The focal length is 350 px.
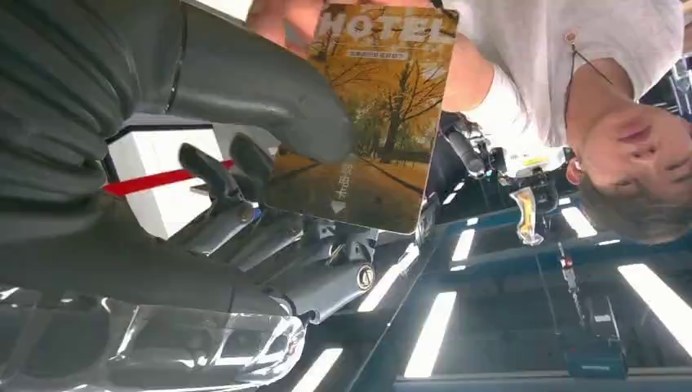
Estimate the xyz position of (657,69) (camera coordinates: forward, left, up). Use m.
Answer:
(0.676, -0.601, 0.249)

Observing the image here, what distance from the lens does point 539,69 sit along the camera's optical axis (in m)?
0.708

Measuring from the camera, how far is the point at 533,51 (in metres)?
0.704

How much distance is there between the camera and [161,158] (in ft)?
6.599

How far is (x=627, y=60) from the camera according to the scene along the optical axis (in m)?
0.673

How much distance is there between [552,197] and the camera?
1.598m

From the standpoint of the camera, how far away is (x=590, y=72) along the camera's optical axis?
26.59 inches

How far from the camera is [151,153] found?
1.961 metres

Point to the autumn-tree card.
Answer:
(371, 114)

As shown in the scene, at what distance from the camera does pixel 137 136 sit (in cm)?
191.2
